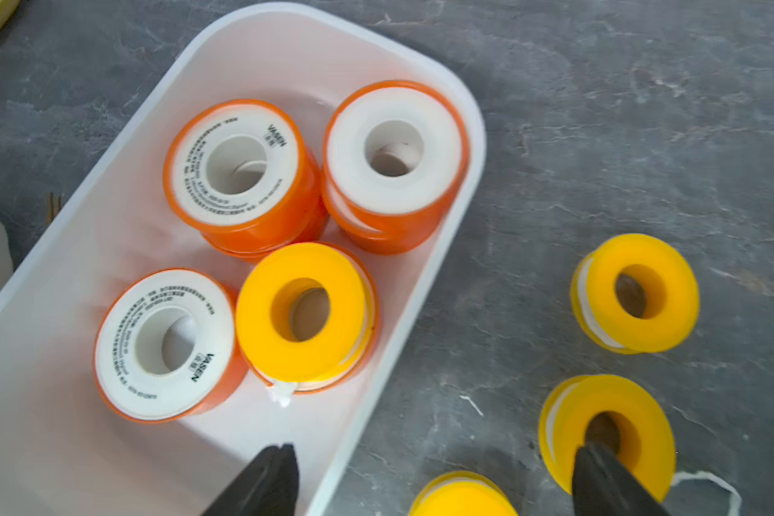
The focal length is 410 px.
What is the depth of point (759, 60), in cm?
28.3
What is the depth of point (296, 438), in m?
0.214
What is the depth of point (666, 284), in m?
0.215
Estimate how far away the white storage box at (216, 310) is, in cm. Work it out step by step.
True size ≈ 16.5 cm
Edge pixels: (48, 229), (382, 390)
Size in pixels = sqrt((382 - 48)^2 + (390 - 229)^2) = 371 px
Depth = focal length * true size / size in pixels = 410 * 16.5 / 371 = 18.2 cm
